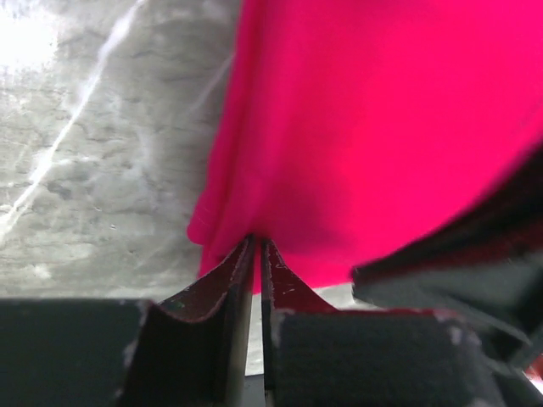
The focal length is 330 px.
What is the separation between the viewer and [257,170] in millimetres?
129

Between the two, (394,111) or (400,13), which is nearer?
(400,13)

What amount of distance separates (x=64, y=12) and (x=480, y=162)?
0.565 feet

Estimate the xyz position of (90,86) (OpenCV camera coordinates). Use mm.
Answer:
(-54, -36, 99)

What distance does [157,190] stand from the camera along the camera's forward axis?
0.13 metres

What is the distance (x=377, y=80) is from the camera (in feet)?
0.40

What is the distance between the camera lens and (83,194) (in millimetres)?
119

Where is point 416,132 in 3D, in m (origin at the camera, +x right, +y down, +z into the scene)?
(0.062, -0.031, 0.140)

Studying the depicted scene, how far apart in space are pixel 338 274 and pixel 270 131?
0.324ft

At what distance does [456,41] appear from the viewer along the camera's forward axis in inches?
4.67

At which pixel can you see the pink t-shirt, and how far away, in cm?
(365, 127), 13.3 cm

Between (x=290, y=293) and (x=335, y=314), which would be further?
(x=290, y=293)

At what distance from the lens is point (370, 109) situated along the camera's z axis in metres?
0.13

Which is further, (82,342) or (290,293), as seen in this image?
(290,293)

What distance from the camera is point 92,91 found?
0.10m

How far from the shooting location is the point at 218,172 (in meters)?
0.13

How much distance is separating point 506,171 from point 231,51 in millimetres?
142

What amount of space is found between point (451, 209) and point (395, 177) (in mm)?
40
